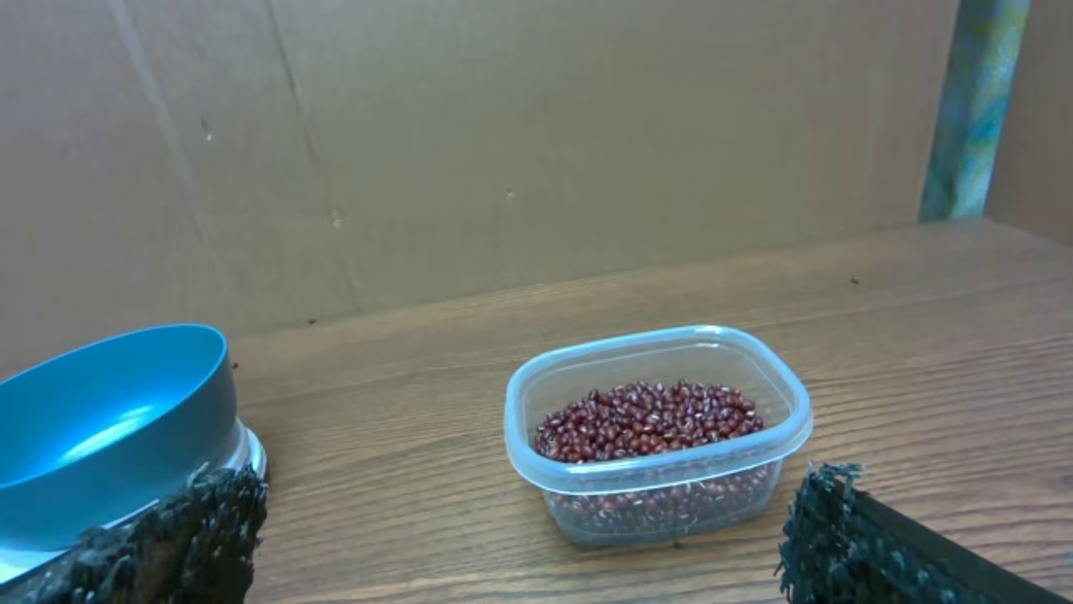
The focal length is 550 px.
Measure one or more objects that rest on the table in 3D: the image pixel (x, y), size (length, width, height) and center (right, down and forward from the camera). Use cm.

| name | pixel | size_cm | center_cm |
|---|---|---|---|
| clear plastic container | [704, 489] | [15.6, 11.7, 7.4] | [6.6, 8.2, 31.8] |

